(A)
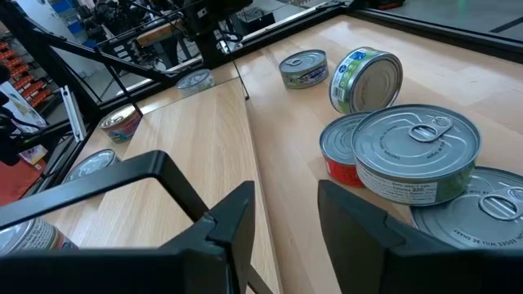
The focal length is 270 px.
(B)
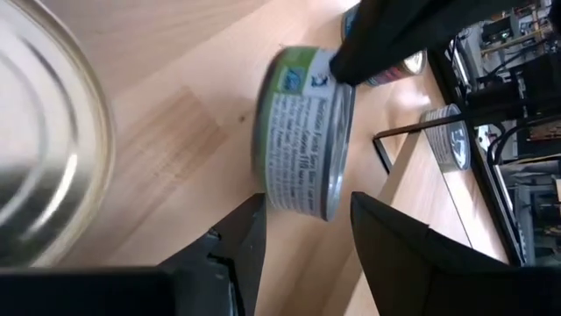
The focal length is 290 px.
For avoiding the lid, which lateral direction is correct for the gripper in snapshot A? left
